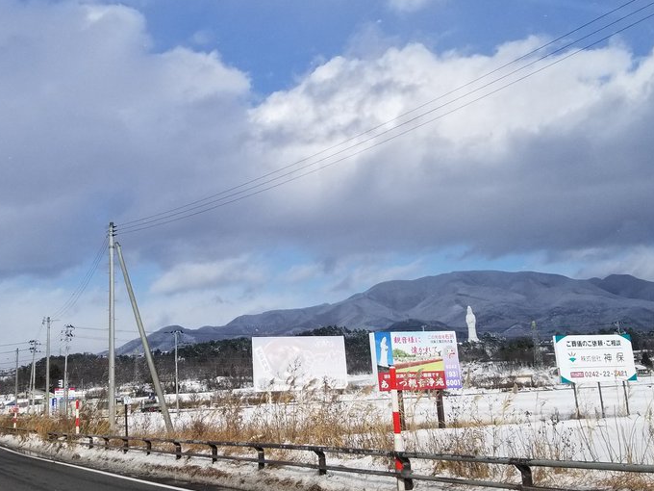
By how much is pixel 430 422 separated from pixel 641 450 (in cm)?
1739

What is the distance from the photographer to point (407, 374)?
65.1 ft

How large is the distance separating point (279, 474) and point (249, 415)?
38.4 ft

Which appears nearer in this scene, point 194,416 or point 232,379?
point 194,416

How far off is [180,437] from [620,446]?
13156 mm

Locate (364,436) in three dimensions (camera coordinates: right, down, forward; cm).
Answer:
(82, 444, 1943)

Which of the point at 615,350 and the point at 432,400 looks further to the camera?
the point at 432,400

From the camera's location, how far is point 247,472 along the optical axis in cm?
1810

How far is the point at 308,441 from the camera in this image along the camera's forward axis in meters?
20.6

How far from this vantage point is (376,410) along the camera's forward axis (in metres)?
24.3

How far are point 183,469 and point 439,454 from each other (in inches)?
355

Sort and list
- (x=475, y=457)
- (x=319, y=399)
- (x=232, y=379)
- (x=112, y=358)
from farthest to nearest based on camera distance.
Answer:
(x=232, y=379), (x=112, y=358), (x=319, y=399), (x=475, y=457)

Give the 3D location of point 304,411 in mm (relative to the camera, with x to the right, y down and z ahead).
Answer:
(-649, 4458, 22238)

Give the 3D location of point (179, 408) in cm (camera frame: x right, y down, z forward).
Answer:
(-800, 881, 4399)

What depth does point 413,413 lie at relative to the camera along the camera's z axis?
3315 centimetres

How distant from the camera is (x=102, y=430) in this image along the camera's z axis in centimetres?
3344

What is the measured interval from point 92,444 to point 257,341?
119ft

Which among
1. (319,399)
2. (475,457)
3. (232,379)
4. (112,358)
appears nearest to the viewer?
(475,457)

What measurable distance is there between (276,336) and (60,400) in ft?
79.1

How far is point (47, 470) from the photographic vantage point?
22389 millimetres

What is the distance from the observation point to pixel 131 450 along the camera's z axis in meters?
26.2

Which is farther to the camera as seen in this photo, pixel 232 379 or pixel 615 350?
pixel 232 379

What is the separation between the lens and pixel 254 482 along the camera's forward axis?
16712mm
